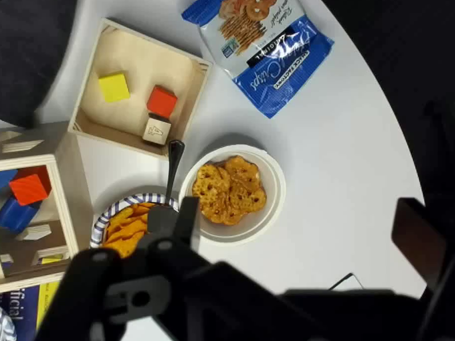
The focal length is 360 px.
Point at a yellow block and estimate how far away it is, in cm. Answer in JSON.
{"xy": [112, 82], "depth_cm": 43.3}
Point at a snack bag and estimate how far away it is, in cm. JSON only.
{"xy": [269, 46], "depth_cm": 48.2}
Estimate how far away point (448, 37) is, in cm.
134.3
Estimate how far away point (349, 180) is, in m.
0.612
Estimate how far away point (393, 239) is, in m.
0.160
